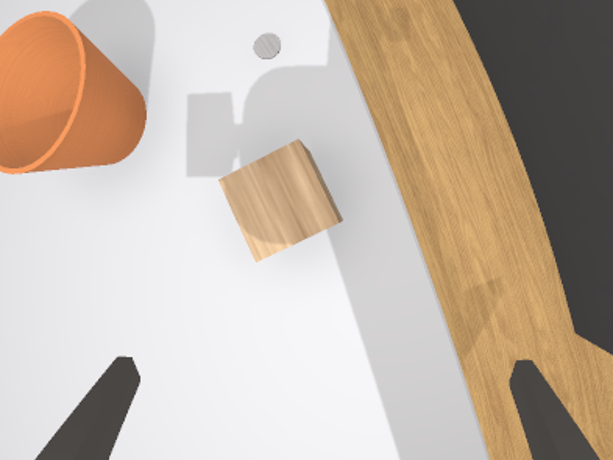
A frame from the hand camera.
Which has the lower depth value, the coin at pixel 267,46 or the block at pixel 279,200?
block

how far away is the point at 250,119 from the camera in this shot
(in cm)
26.8

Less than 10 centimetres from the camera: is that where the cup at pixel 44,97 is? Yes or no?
No.

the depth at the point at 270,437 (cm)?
27.8

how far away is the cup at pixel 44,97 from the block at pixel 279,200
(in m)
0.183

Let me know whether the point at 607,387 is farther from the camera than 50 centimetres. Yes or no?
Yes.

